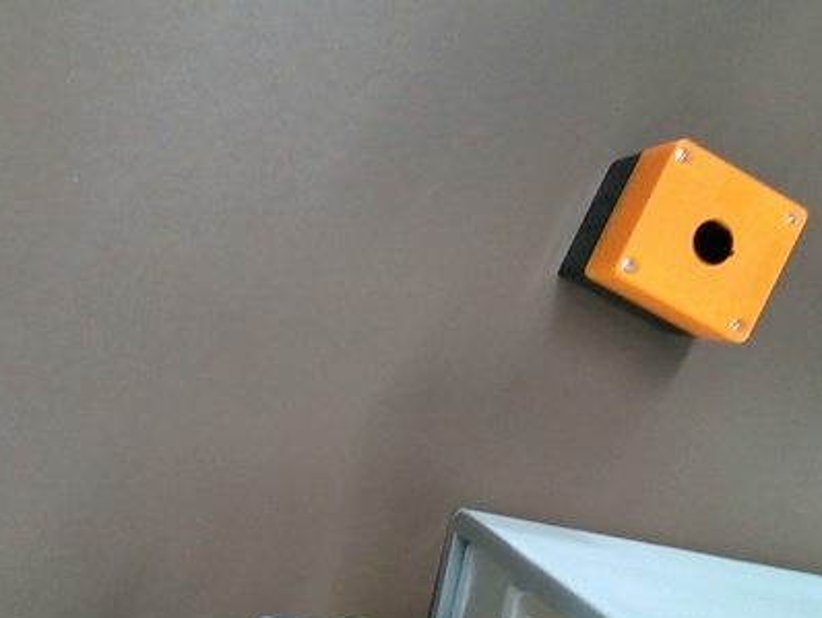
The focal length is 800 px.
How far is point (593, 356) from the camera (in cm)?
44.0
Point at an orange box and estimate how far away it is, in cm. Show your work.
Location: (684, 242)
Endpoints: (616, 200), (777, 281)
Size in the image = sqrt((777 - 616)^2 + (281 - 200)^2) = 180 px
Actual size: about 8.5 cm
Depth = focal length * actual size / size in the image = 800 * 8.5 / 180 = 37.8 cm
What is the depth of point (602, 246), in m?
0.399
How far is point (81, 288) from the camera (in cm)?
40.1
